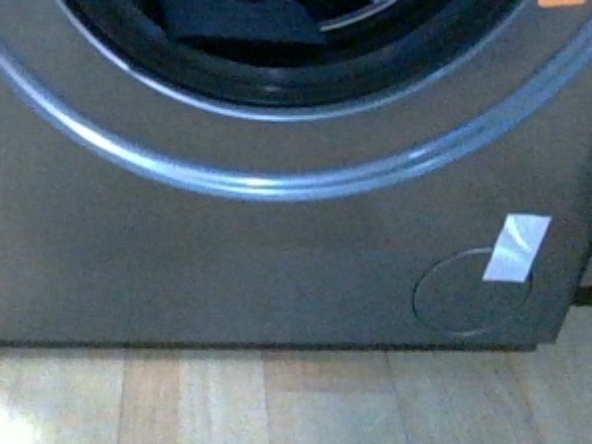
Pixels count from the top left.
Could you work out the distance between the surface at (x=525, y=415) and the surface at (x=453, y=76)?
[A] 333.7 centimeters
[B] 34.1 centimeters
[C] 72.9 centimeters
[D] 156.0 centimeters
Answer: [B]
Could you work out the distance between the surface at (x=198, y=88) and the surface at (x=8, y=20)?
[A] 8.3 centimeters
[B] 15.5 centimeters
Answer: [B]
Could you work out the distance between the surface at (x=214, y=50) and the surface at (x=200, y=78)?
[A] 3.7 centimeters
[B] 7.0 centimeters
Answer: [A]
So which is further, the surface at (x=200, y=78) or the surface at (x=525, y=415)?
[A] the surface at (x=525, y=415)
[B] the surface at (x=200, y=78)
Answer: [A]
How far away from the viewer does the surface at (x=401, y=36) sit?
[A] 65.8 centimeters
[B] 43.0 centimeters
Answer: [A]
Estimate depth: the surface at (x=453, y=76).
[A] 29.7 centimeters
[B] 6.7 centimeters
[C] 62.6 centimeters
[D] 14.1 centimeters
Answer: [C]
